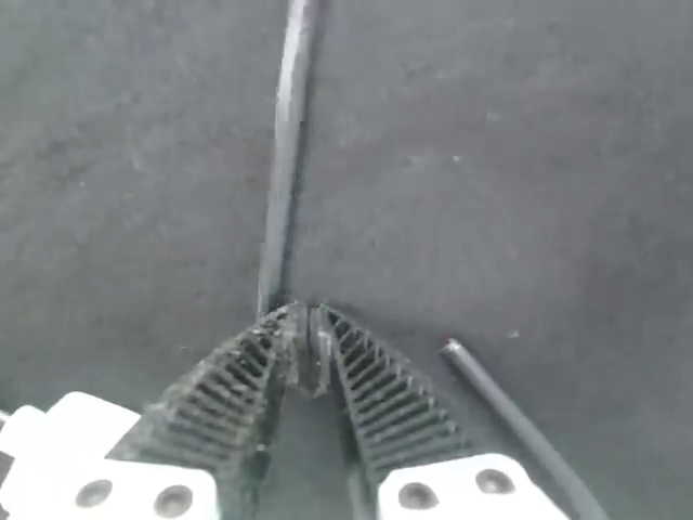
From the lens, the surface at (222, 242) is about 11.5cm away.
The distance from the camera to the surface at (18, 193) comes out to 11.3cm.
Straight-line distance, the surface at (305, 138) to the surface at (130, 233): 4.7cm.
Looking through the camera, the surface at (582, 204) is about 11.5cm away.
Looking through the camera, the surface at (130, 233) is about 11.6cm away.
